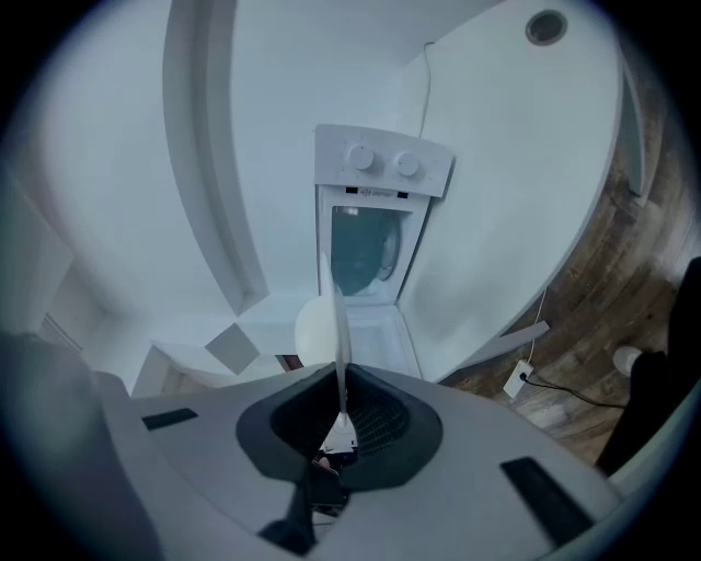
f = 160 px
1. How far back from the lens is pixel (493, 300)? Reply in plain English.
Approximately 8.0 inches.
2. Please report the distance between the lens and pixel (298, 248). Reply in plain English.
It's about 28.4 inches away.
3. Is the gap between the camera and pixel (211, 230) smaller than 11 inches? Return a boolean.
False
4. What distance separates pixel (277, 281) from the camera? Reply in plain English.
Close to 32.5 inches.
5. how far away is pixel (447, 150) from the camera in this shot
Reply in plain English.
Looks like 8.9 inches.
6. For this image, determine the depth of pixel (369, 399). Reply in plain English.
Close to 3.1 inches.
